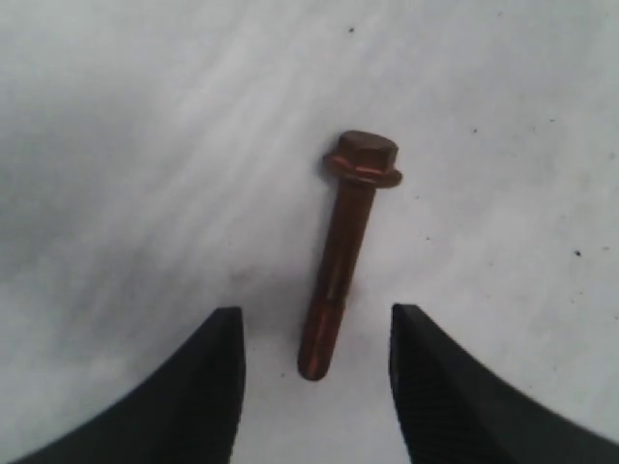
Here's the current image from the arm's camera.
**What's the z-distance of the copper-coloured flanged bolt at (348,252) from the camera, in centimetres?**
~13.3 cm

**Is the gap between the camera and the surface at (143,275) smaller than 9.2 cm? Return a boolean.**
false

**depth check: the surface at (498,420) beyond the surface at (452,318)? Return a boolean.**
false

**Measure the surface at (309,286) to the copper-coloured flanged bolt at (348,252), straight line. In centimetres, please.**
~1.8 cm

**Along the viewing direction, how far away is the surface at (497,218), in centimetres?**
~16.8 cm

